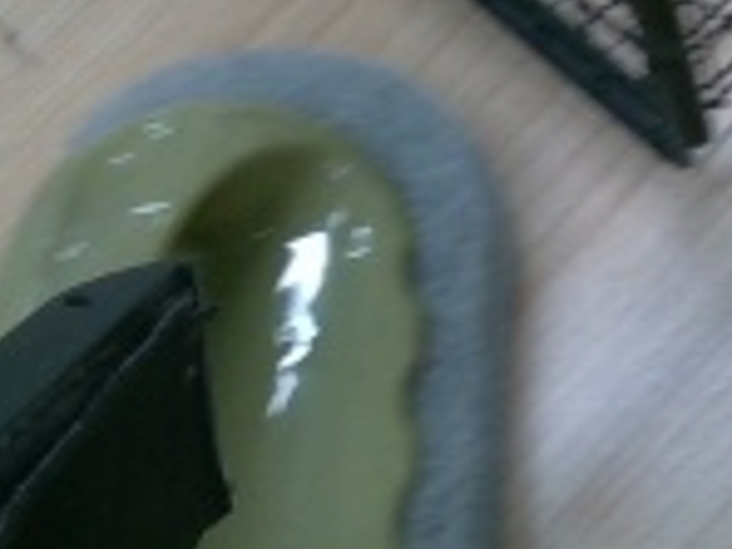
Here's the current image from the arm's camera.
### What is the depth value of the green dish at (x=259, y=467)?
Approx. 5.7 inches

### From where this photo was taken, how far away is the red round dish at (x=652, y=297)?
I can't see the red round dish here.

